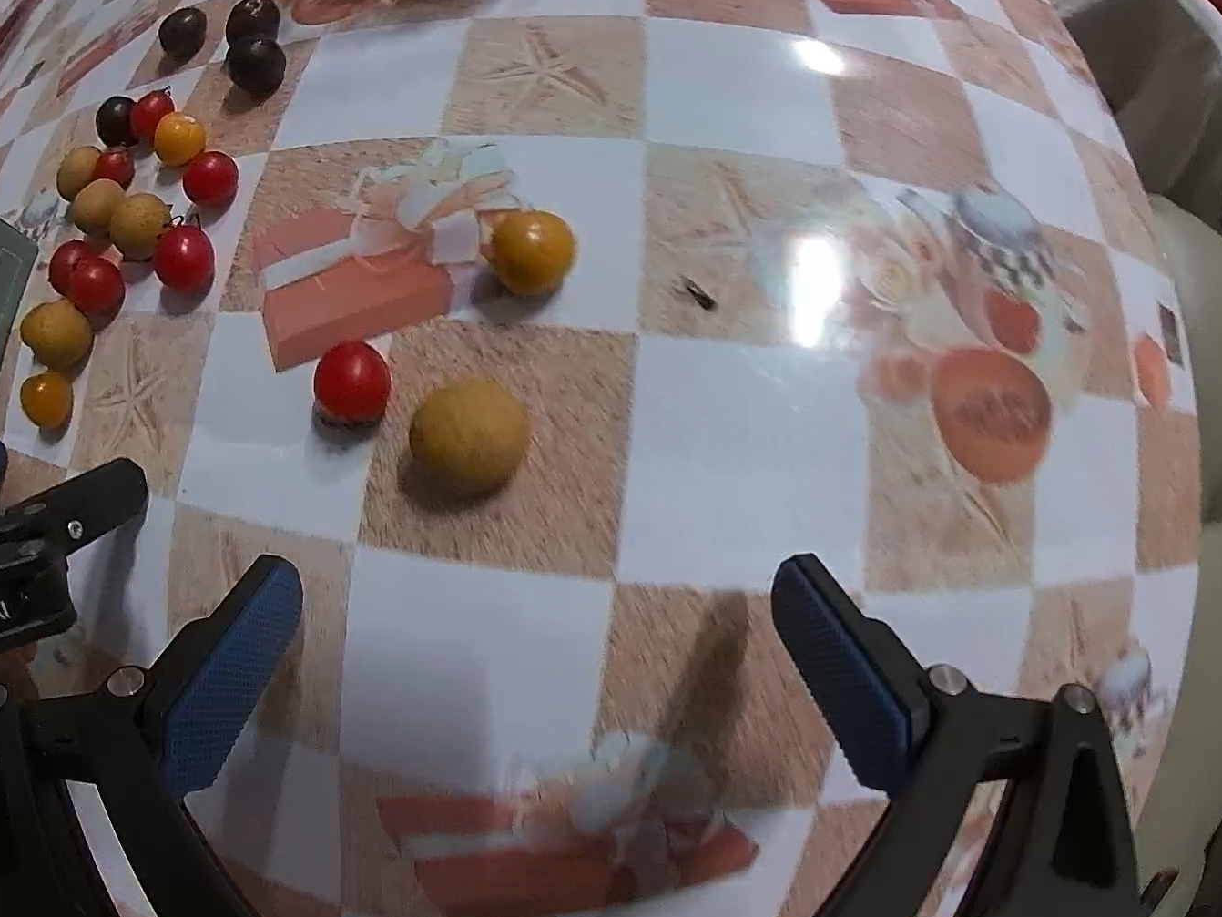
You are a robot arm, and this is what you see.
Input: For this image, determine the depth of the tan fruit near (468, 436). Round it.
Output: Somewhere near 12 cm.
Input: For this image, determine the depth of the red tomato. Round it.
Output: Somewhere near 13 cm.
Input: For this image, determine the depth of the orange-yellow fruit near (532, 252). Round it.
Output: Somewhere near 13 cm.
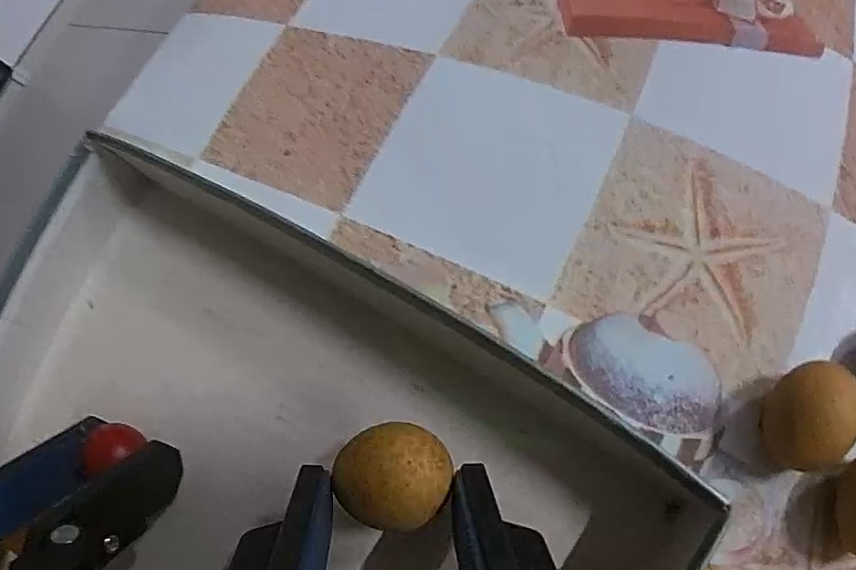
Input: For this image, determine the depth of the checkered tablecloth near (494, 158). Round it.
Output: Somewhere near 15 cm.
Input: For this image, determine the depth of the tan round fruit. Round it.
Output: Somewhere near 11 cm.
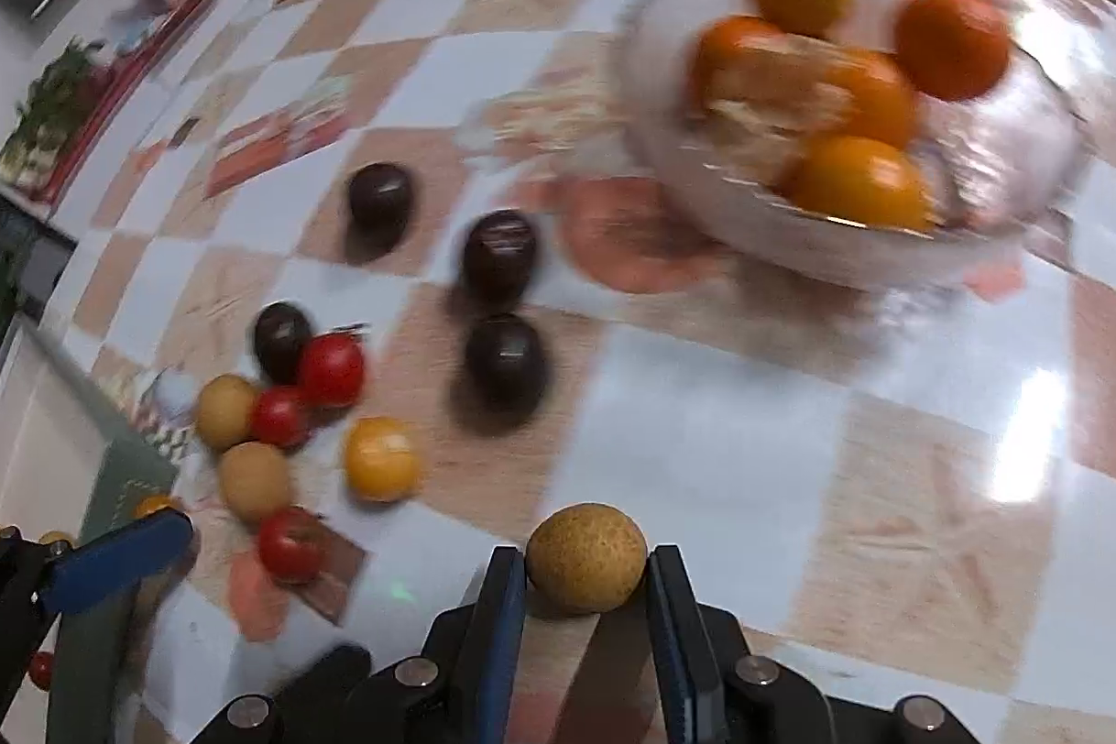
Input: For this image, determine the depth of the tan longan. Round it.
Output: Somewhere near 11 cm.
